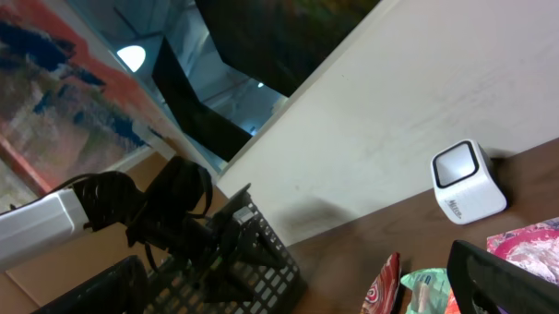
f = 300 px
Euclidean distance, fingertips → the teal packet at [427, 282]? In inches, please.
Approximately 14 inches.
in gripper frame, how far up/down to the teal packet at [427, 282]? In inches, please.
Down: 9 inches.
